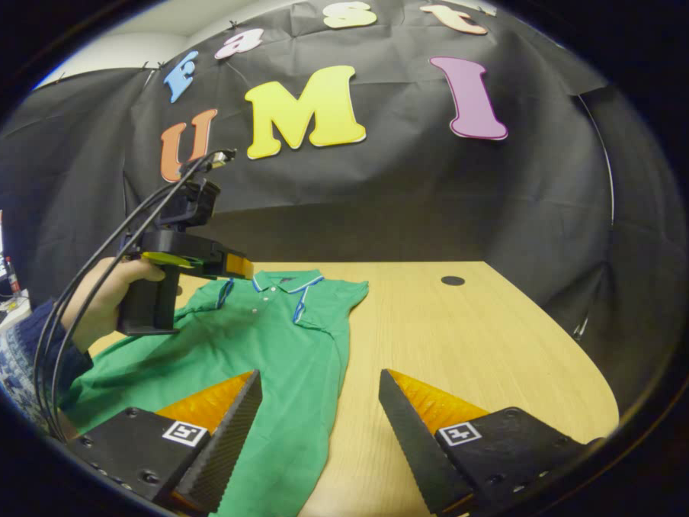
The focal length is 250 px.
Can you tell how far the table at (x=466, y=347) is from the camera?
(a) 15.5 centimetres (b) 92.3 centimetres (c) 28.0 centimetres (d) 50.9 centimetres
c

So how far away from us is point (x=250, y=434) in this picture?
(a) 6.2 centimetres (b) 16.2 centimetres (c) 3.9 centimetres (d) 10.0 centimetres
b

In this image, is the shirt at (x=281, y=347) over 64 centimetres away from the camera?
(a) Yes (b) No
b

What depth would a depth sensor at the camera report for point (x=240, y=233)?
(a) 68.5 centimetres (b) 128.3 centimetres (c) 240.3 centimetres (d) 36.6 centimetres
a

